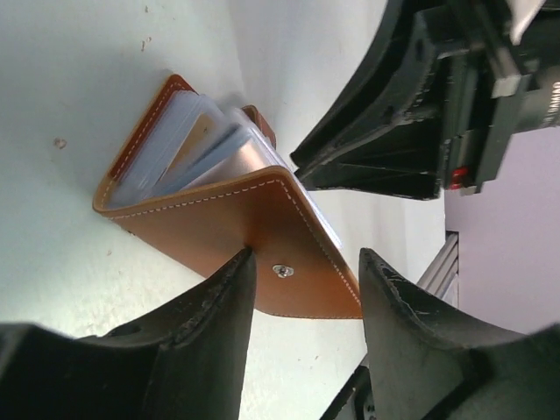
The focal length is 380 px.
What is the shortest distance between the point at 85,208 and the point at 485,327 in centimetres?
14.6

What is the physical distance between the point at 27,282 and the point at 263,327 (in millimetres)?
139

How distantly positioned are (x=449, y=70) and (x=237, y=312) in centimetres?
10.8

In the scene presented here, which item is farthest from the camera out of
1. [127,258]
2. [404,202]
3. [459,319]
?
[404,202]

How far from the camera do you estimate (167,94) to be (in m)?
0.179

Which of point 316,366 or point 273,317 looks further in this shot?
point 316,366

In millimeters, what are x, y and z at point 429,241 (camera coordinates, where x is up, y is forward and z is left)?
(-46, 527, -217)

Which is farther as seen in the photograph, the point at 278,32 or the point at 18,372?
the point at 278,32

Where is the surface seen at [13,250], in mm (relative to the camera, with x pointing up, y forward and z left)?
(-14, 137, 91)

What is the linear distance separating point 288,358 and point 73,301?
0.525 ft

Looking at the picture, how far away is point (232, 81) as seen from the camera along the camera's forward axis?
21.1 cm

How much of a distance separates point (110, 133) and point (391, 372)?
0.140 metres

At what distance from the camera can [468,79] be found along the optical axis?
13.0 cm

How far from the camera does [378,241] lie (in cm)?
38.0

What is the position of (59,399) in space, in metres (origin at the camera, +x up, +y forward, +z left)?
(-0.019, 0.040, 0.023)

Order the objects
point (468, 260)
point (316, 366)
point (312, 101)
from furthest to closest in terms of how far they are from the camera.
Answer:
1. point (468, 260)
2. point (316, 366)
3. point (312, 101)

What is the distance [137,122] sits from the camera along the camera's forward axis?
0.556 ft

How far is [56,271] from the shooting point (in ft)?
0.484

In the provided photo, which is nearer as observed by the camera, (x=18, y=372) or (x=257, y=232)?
(x=18, y=372)

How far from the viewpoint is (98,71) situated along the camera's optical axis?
0.155 m

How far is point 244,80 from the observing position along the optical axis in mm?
219

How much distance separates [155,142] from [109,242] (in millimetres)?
46

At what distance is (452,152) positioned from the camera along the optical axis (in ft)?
0.537
